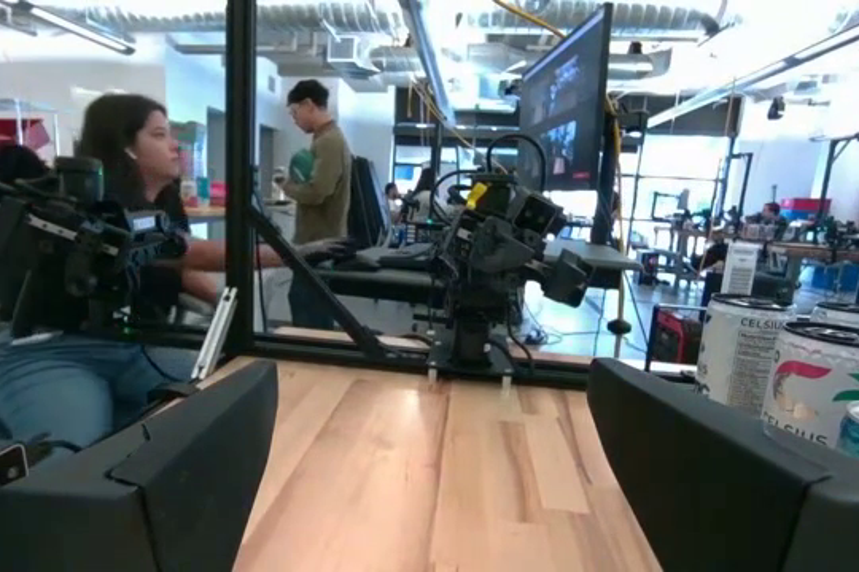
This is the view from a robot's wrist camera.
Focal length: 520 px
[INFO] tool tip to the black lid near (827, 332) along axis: 18 centimeters.
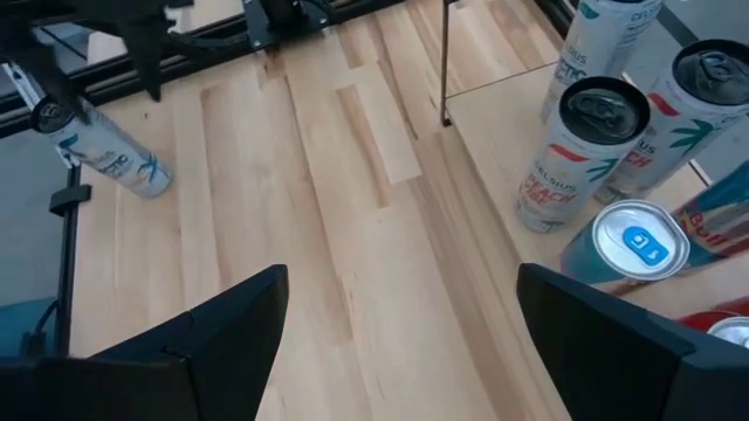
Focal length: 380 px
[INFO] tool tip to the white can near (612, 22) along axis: 23 centimeters.
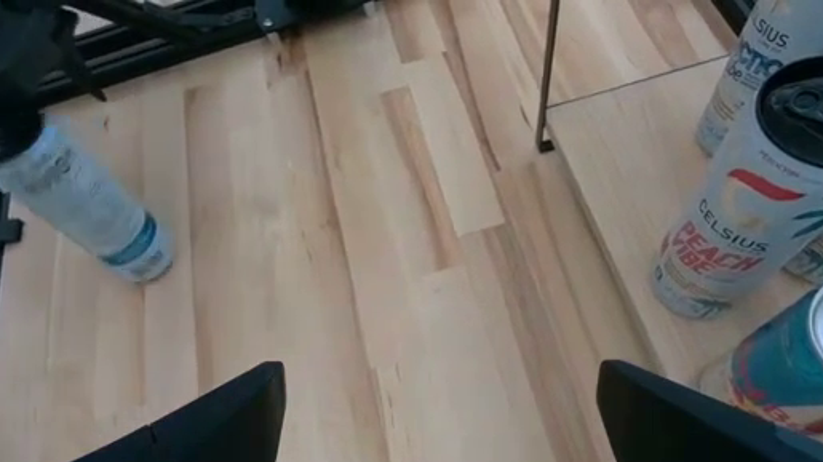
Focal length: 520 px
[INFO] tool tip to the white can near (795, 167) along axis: 10 centimeters.
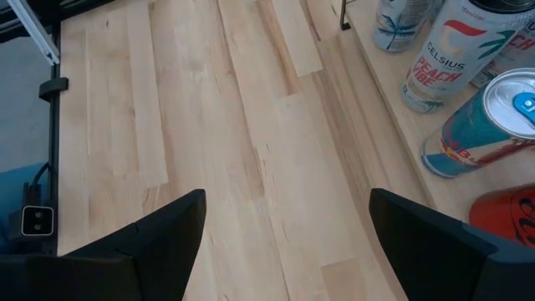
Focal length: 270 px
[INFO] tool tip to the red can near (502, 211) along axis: 10 centimeters.
